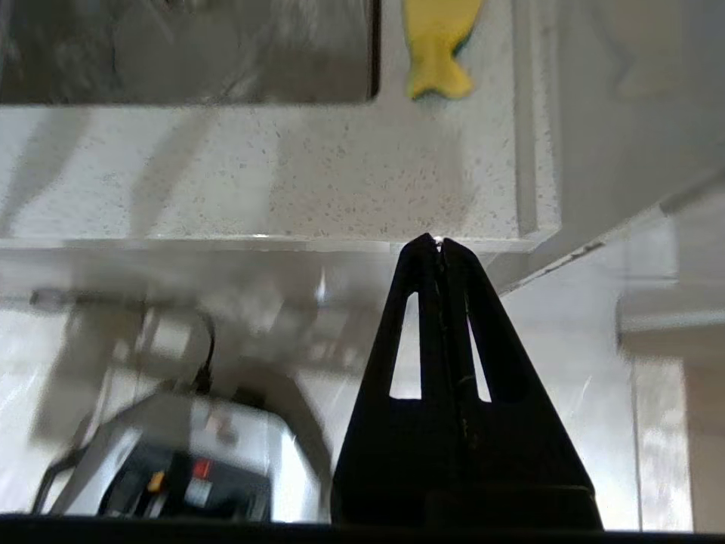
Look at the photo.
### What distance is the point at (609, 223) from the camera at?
23.2 centimetres

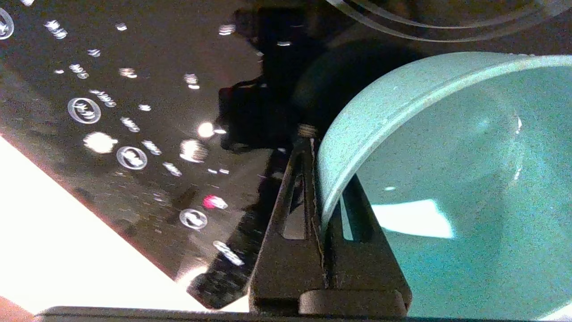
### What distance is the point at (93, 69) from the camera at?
12.8 centimetres

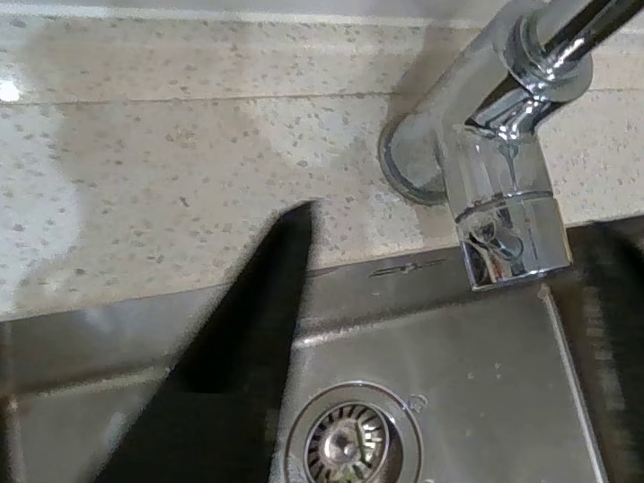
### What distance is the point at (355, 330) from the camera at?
53.2 centimetres

